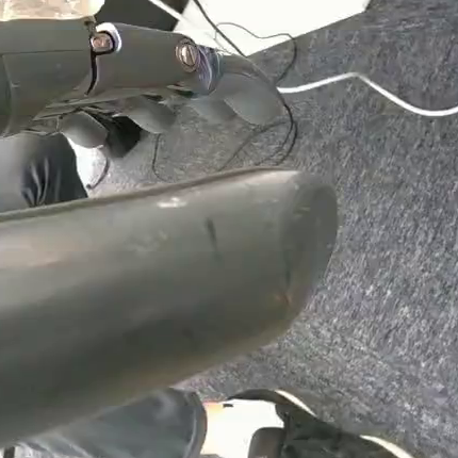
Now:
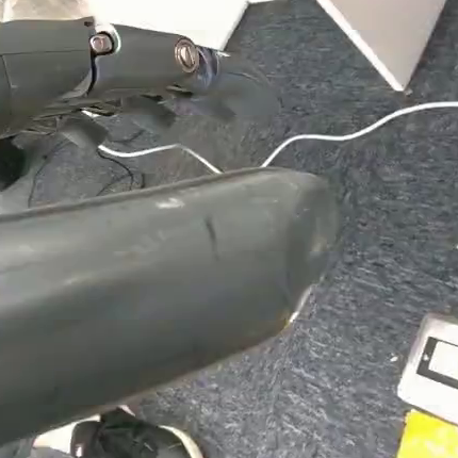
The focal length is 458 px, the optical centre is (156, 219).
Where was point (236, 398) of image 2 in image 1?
out of view
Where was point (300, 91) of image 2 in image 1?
out of view
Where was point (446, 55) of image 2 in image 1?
out of view
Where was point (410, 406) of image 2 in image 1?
out of view
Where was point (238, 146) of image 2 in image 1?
[434, 70]
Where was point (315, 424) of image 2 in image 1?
out of view
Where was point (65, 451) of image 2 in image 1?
out of view
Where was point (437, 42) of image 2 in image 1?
out of view
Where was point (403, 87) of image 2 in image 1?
out of view
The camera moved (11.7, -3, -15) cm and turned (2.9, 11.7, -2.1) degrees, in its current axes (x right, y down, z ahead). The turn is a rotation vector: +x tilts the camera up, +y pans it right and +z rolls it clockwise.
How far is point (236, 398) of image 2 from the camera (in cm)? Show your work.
In image 1: out of view, so can't triangulate
Depth by eye ~ 69.3 cm
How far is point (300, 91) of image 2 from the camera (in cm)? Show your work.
In image 1: out of view, so can't triangulate
Depth by eye ~ 89.6 cm
